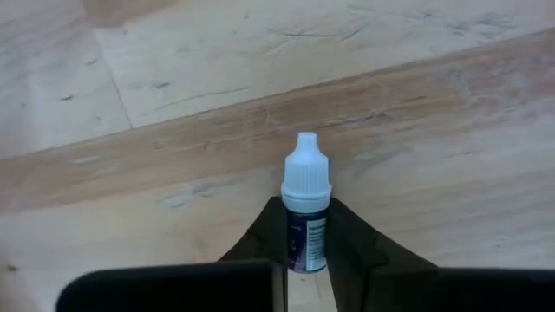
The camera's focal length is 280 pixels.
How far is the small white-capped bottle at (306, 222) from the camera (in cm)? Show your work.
True size ≈ 4.7 cm
Opposite edges: (306, 133), (306, 272)
Size in the image = 272 - 133 = 139 px
Distance from the camera = focal length * true size / size in the image = 280 * 4.7 / 139 = 9.5 cm
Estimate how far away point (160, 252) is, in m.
0.120
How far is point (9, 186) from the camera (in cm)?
12.1
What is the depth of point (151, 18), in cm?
9.0
